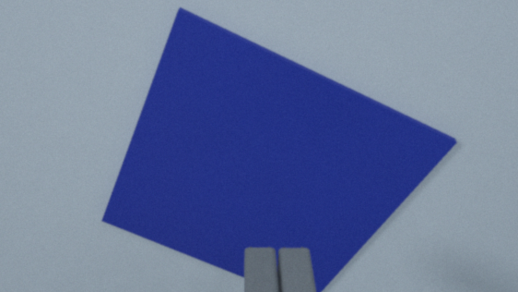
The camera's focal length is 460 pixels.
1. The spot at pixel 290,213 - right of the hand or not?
yep
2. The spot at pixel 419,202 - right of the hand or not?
yep
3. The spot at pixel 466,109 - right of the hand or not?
yep
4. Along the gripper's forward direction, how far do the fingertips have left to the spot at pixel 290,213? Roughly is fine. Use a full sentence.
The forward distance from the fingertips along the gripper's pointing direction to the spot at pixel 290,213 is 2 inches.
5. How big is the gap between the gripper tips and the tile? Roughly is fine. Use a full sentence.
Distance from the claw tips to the tile is estimated at 2 inches.
